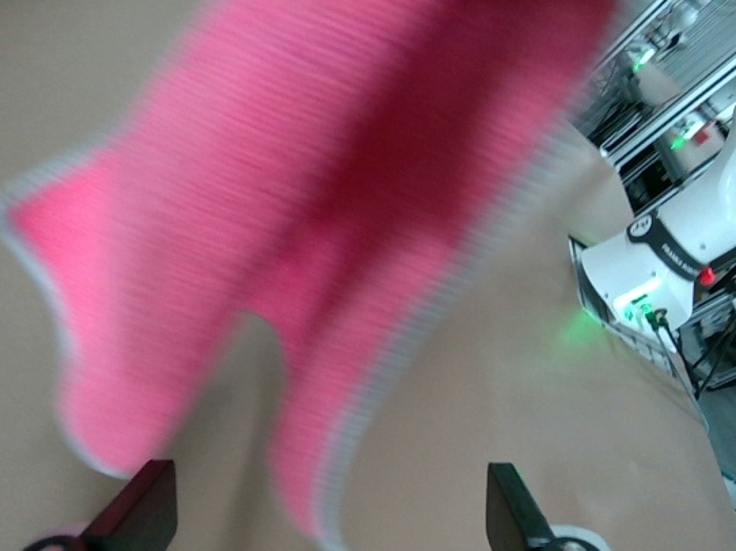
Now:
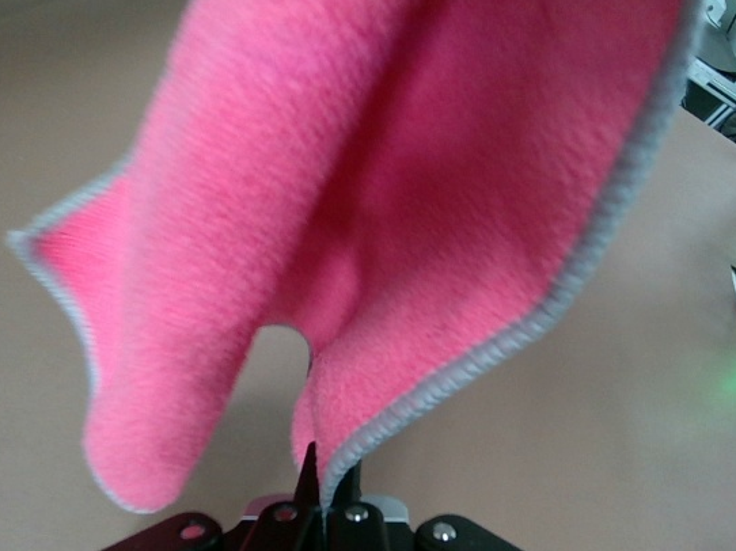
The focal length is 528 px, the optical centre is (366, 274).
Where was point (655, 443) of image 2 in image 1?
[508, 385]
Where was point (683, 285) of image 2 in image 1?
[531, 252]
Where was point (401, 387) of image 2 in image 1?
moved
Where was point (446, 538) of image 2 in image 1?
on the gripper
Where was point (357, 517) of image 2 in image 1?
on the gripper
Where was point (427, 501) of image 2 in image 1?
hidden
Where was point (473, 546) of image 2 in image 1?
on the gripper
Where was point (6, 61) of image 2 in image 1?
out of view
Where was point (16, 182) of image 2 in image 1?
out of view
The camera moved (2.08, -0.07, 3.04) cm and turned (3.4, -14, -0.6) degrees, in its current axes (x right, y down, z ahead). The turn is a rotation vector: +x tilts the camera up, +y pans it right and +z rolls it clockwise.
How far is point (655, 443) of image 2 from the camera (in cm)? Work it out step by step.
Match in image 1: (508, 385)
Lens distortion: small
Corrected for the turn = (508, 385) rotated by (-3.4, 14, 0.6) degrees = (661, 434)
Disparity in y = 434 − 443 = -9 px, too small to triangulate
Estimated depth ≈ 50.1 cm
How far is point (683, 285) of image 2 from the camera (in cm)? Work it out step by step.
Match in image 1: (531, 252)
Lens distortion: small
Corrected for the turn = (531, 252) rotated by (-3.4, 14, 0.6) degrees = (688, 285)
Disparity in x = 688 − 683 = 5 px, too small to triangulate
Estimated depth ≈ 71.6 cm
